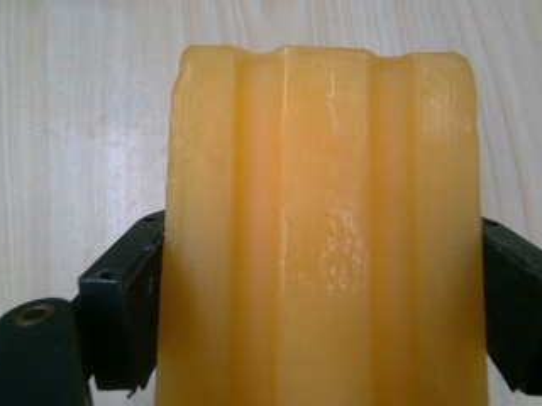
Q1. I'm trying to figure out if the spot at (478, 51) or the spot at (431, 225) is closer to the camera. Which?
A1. The spot at (431, 225)

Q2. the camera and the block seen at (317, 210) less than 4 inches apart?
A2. Yes

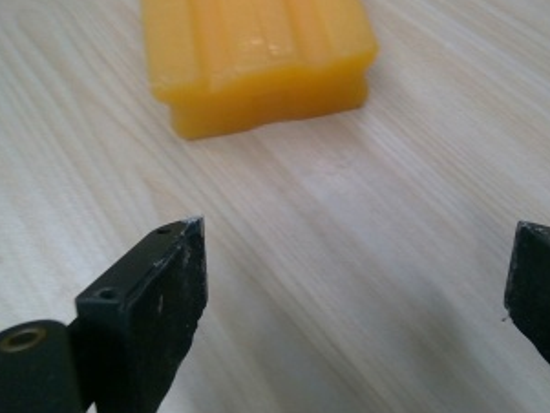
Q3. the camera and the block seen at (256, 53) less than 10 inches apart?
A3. Yes

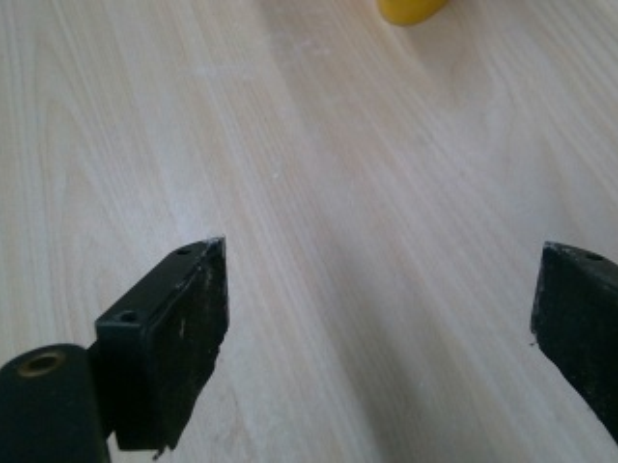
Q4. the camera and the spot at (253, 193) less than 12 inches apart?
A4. Yes

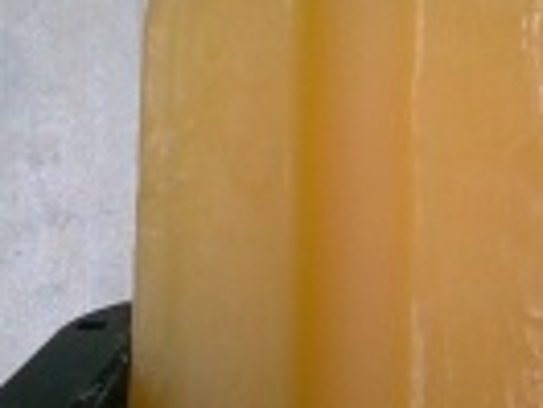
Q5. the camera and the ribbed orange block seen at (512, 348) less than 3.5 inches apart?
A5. Yes

